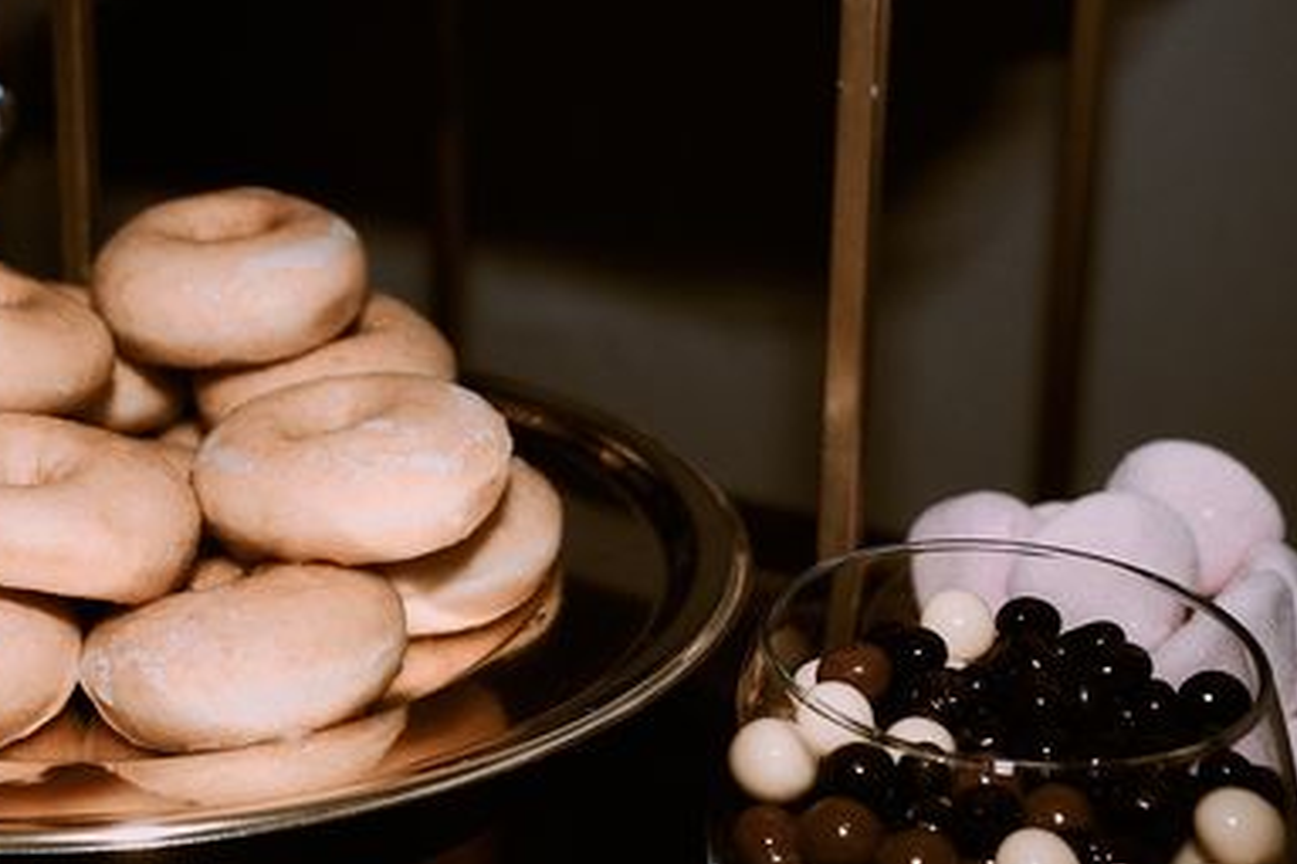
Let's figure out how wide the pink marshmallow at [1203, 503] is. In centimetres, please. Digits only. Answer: 3.7
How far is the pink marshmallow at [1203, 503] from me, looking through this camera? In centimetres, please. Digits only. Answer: 94.1
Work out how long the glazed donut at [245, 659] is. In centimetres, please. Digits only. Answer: 7.9
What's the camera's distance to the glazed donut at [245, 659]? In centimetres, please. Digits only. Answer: 84.3
